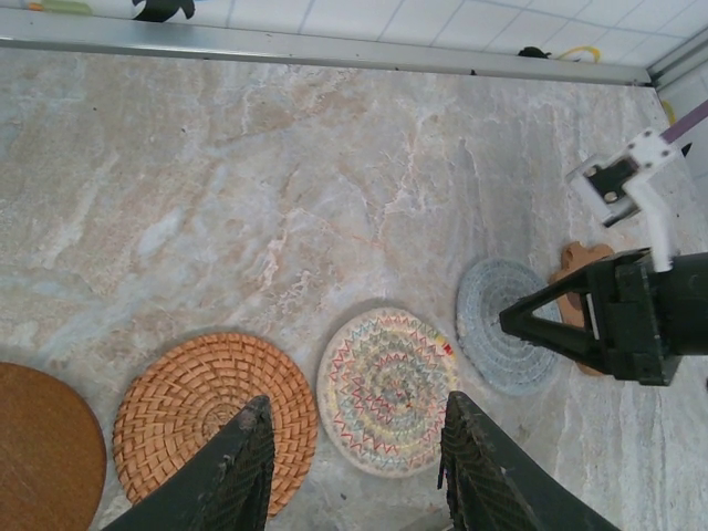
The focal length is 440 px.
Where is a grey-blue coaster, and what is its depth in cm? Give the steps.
Pixel: (514, 365)
Endpoints: (493, 259), (516, 395)
Span in pixels = √((516 - 493)² + (395 - 259)²) = 138 px
Actual span ≈ 10.6 cm
Depth = focal length · actual span / span in pixels = 440 · 10.6 / 138 = 33.8 cm
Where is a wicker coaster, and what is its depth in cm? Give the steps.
Pixel: (387, 367)
Endpoints: (365, 470), (402, 310)
Span in pixels = √((402 - 365)² + (470 - 310)²) = 164 px
Actual span ≈ 10.3 cm
Depth = focal length · actual span / span in pixels = 440 · 10.3 / 164 = 27.6 cm
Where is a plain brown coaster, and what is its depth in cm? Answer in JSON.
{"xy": [52, 448], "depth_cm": 20.0}
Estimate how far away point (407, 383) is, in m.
0.287
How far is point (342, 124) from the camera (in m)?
0.332
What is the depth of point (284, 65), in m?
0.327
